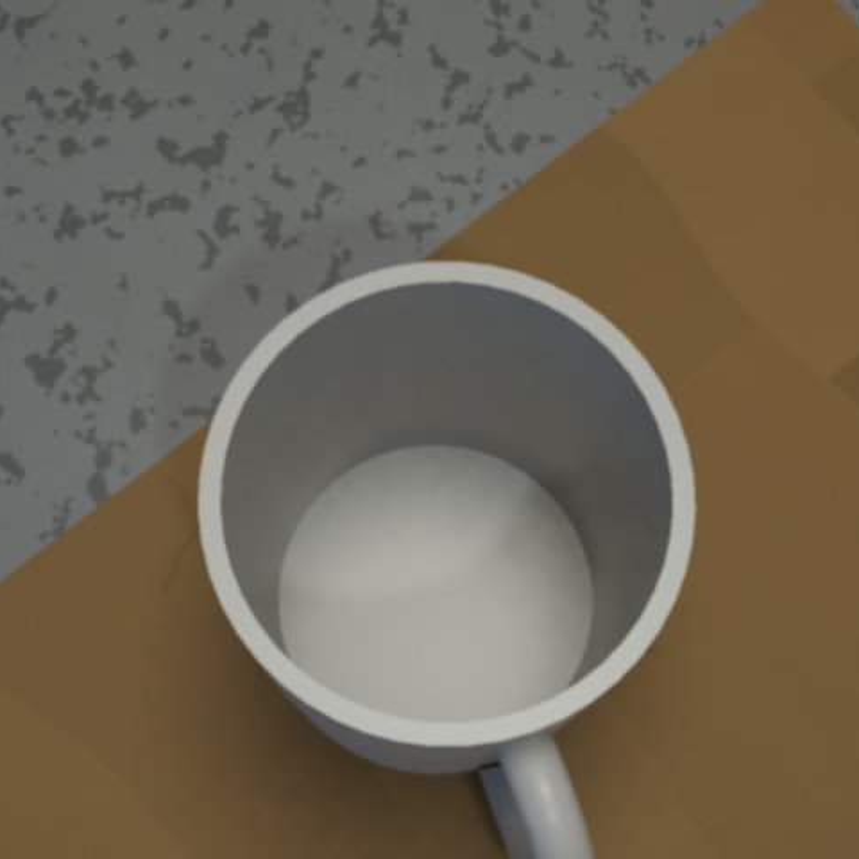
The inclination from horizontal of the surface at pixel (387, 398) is 89°.
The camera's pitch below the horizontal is 75°.
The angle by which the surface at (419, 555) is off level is 0°.
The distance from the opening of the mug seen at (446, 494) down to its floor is 10.2 centimetres.
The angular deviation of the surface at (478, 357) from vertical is 1°.
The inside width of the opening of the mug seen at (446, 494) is 7.3 centimetres.
